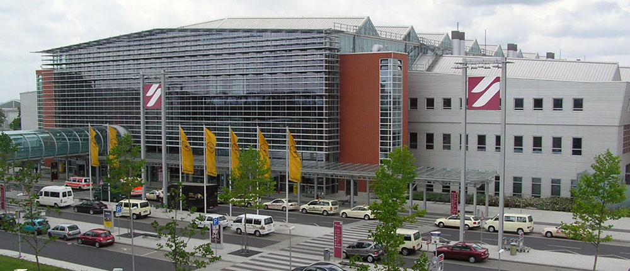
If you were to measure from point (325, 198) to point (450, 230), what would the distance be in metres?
16.9

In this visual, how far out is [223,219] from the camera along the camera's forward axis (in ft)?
154

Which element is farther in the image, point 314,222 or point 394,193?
point 314,222

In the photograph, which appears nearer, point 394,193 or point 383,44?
point 394,193

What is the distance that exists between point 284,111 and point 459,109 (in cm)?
1874

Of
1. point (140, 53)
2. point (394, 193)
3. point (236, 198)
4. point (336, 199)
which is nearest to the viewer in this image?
point (394, 193)

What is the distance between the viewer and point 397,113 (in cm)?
6100

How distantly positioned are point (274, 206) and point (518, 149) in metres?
25.8

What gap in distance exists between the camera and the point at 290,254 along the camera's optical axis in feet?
113

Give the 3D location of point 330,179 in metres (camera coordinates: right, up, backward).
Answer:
(1.65, -4.68, -63.66)

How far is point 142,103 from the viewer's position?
2180 inches

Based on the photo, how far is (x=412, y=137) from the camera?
6675 centimetres

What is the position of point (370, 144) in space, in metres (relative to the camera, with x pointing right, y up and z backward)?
(5.81, -0.95, -62.12)

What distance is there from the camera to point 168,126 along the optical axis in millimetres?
73000

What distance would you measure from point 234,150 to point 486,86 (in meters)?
23.9

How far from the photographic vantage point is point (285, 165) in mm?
61062

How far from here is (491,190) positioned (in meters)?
62.0

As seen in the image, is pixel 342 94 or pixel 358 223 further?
pixel 342 94

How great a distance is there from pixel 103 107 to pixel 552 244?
58.8 meters

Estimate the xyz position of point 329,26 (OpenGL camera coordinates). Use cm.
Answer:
(165, 1266, -6944)

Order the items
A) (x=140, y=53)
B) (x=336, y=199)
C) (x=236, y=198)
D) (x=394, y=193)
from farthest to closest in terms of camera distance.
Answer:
(x=140, y=53) → (x=336, y=199) → (x=236, y=198) → (x=394, y=193)

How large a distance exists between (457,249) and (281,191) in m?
32.2
